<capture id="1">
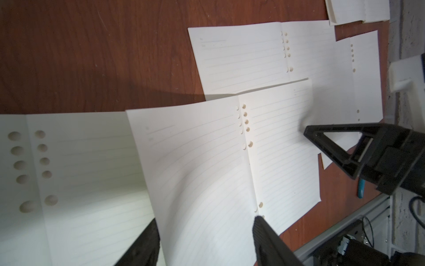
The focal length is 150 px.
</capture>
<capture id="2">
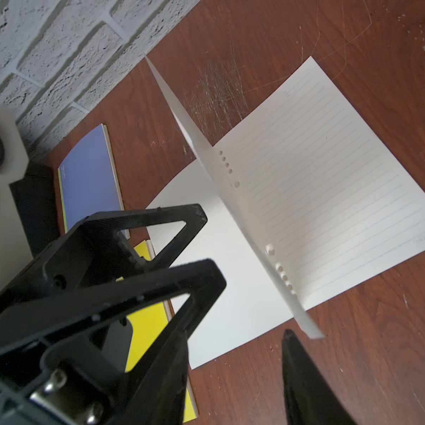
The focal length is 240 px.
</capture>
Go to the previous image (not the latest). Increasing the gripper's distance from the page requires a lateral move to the right.
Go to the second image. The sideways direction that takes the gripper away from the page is left.
